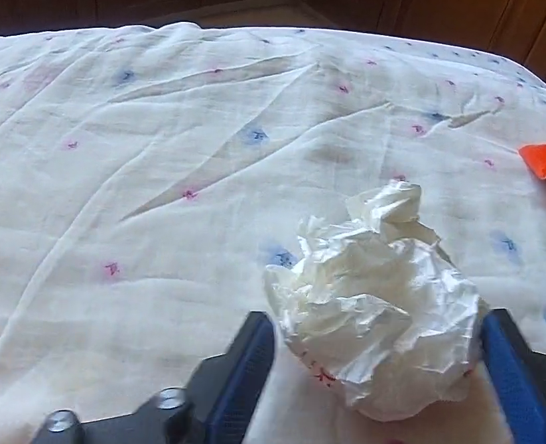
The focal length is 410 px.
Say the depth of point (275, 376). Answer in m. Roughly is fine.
About 0.14 meters from the camera.
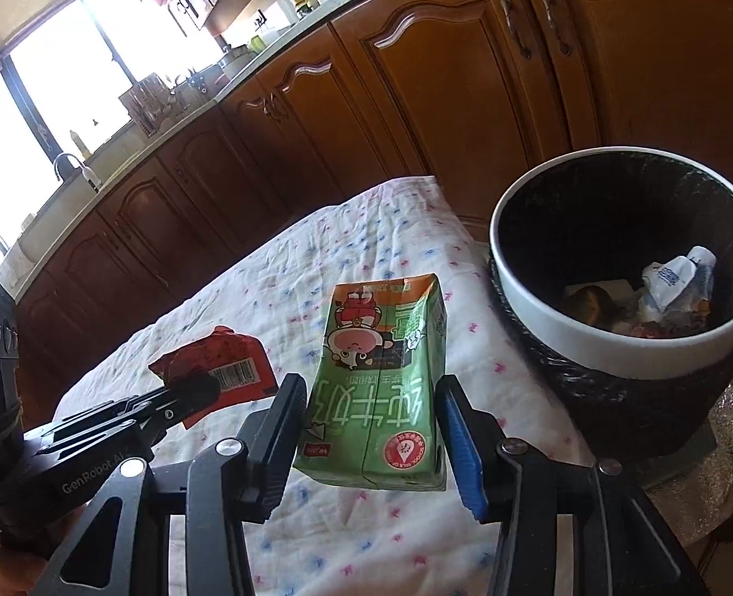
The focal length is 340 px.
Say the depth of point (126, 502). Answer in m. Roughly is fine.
About 0.05 meters from the camera.
